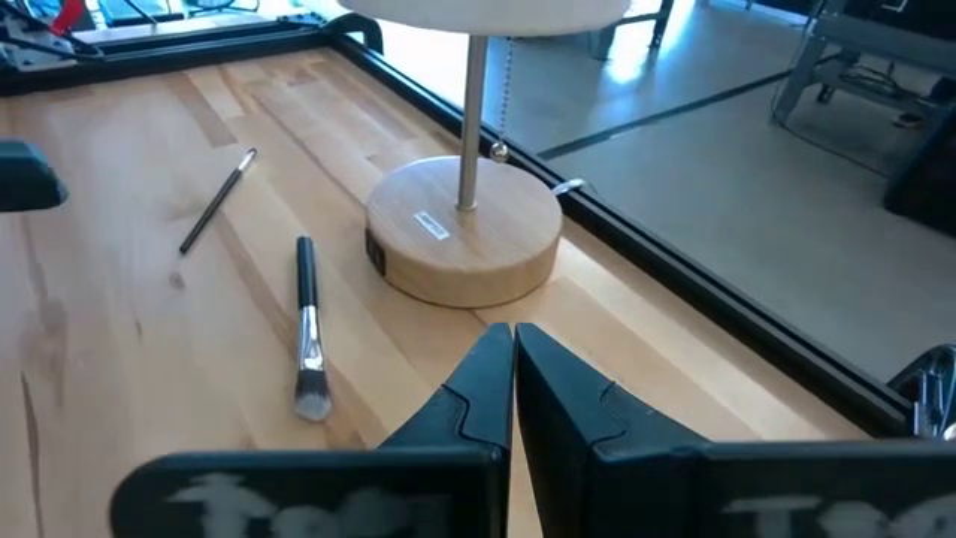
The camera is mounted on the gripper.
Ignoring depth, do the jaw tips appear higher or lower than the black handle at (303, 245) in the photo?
The jaw tips are lower in the photo.
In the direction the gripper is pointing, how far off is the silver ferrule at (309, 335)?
Along the tool axis, the silver ferrule at (309, 335) sits beyond the tool tip by 14.9 centimetres.
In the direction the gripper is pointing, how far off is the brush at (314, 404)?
Along the tool axis, the brush at (314, 404) sits beyond the tool tip by 10.7 centimetres.
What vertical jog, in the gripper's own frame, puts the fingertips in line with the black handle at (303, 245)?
The up/down offset of the black handle at (303, 245) from the tool axis, in gripper coordinates, is 4.9 centimetres down.
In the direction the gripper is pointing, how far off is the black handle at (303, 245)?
Along the tool axis, the black handle at (303, 245) sits beyond the tool tip by 22.0 centimetres.
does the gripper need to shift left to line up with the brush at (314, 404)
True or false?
true
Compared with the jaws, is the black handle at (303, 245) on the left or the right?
Relative to the gripper, the black handle at (303, 245) is on the left.
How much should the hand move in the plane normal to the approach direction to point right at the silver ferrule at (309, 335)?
Aligning the claw with the silver ferrule at (309, 335) in gripper coordinates takes 10.6 centimetres left and 8.0 centimetres down.
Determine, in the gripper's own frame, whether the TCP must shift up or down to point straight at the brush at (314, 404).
In the gripper frame, the vertical direction toward the brush at (314, 404) is down.
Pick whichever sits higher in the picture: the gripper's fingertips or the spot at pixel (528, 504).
In the picture, the gripper's fingertips appear higher than the spot at pixel (528, 504).
